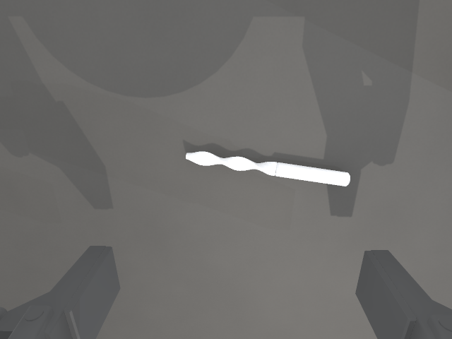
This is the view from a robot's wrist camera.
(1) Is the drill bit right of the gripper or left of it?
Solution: Right
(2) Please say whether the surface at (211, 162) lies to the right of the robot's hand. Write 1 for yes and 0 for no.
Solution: 0
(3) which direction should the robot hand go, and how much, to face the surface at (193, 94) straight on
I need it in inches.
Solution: Left by 0.7 inches, up by 2.6 inches
